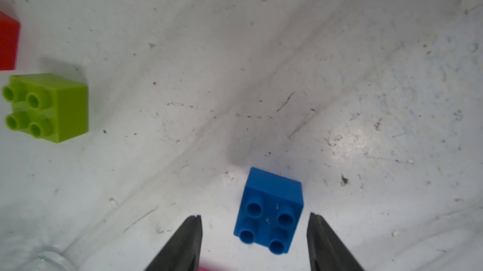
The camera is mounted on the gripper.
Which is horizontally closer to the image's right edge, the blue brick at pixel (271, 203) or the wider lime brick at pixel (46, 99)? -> the blue brick
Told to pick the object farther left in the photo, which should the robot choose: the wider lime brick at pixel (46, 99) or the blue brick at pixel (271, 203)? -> the wider lime brick
